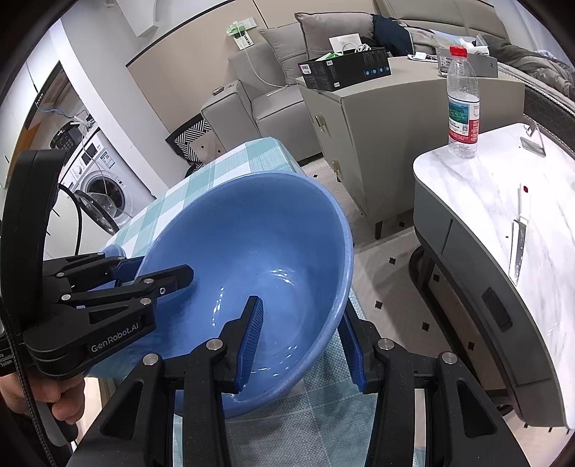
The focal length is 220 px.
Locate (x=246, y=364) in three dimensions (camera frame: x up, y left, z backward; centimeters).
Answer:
(-4.6, 2.1, -7.9)

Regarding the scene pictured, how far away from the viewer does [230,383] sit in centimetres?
6.4

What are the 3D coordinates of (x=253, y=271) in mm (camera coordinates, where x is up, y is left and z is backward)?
(-20, 40, -194)

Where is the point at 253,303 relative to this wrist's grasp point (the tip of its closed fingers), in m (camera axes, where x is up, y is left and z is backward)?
(0.008, 0.025, 0.015)

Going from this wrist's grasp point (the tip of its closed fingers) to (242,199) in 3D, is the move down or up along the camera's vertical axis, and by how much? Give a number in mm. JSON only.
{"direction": "up", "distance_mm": 78}

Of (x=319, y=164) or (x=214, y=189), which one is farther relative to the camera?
(x=319, y=164)

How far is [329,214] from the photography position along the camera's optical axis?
12.8 cm

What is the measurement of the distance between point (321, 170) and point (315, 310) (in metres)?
0.99

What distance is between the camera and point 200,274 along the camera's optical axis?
0.19 m

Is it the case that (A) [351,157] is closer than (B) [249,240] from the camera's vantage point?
No

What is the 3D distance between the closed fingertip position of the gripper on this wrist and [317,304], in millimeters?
27

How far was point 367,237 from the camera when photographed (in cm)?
73.0

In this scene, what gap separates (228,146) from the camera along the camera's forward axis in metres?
0.92

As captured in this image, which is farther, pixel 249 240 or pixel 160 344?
pixel 249 240

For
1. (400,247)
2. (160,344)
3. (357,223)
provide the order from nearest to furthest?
(160,344), (400,247), (357,223)

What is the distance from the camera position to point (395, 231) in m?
0.70

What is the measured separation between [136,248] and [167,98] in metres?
1.54

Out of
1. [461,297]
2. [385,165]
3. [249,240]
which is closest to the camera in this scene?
[249,240]

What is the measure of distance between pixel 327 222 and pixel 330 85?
1.273 feet

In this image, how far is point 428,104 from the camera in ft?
1.12

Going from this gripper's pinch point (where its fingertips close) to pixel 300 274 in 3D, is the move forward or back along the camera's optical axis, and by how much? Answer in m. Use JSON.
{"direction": "forward", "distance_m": 0.047}

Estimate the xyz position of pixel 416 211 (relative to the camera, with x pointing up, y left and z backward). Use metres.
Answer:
(0.077, -0.244, -0.404)

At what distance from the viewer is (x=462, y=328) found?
17.61 inches

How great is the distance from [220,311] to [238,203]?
0.317ft

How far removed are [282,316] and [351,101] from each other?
385 mm

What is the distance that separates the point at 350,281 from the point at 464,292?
36.6 centimetres

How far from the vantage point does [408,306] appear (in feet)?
1.81
